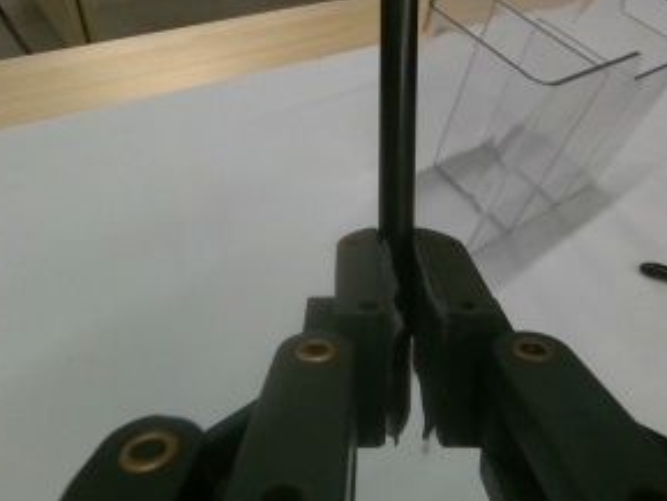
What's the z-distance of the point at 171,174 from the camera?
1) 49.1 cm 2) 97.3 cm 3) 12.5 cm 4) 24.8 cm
4)

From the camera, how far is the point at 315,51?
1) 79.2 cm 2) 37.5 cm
2)

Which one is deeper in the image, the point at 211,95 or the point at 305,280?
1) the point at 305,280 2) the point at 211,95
2)

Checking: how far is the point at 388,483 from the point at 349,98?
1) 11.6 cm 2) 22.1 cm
2)

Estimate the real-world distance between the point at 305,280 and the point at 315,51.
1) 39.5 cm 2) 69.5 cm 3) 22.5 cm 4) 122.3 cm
3)

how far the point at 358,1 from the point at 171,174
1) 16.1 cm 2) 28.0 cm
2)

